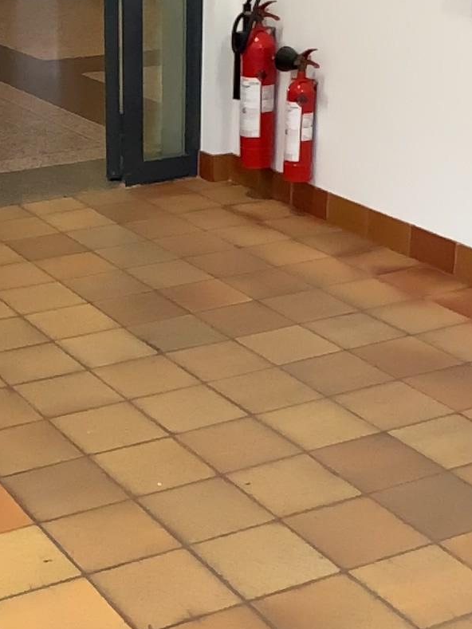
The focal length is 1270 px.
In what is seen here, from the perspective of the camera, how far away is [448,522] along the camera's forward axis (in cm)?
298

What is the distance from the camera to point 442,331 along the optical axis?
4082mm

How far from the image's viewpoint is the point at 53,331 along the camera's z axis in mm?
3982

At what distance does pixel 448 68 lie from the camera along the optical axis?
175 inches

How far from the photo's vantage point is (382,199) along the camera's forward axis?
4.88m

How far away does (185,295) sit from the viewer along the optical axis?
14.1 ft

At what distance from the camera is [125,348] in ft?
12.7

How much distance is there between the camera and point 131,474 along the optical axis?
3.13m
